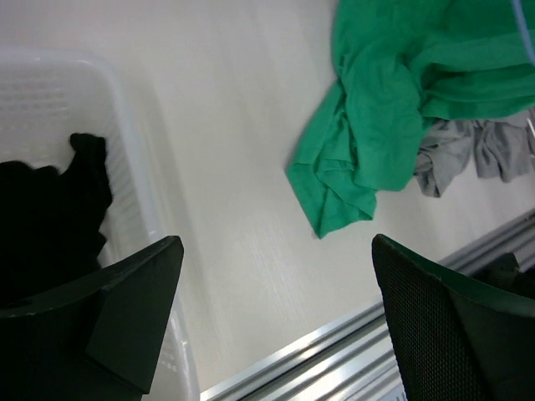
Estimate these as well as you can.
Prompt: Were the white basket at (56, 93) exchanged with an item placed at the very middle of the picture, in which direction, left or right, would the white basket at (56, 93) be carried?
Response: right

Prompt: If a marble started at the black garment at (53, 210) and rolled straight toward the left edge of the photo, would it cross the photo's centre line?
Response: no

